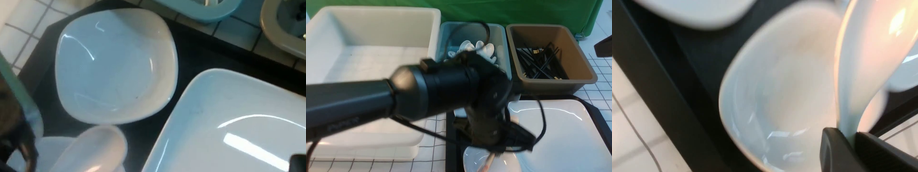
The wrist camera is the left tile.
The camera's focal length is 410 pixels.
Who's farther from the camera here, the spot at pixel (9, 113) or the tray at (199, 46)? tray at (199, 46)
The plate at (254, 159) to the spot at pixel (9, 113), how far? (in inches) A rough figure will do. 10
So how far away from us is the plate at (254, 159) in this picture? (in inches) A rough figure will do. 16
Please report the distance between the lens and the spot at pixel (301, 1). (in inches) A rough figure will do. 17
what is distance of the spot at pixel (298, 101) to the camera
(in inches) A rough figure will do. 16
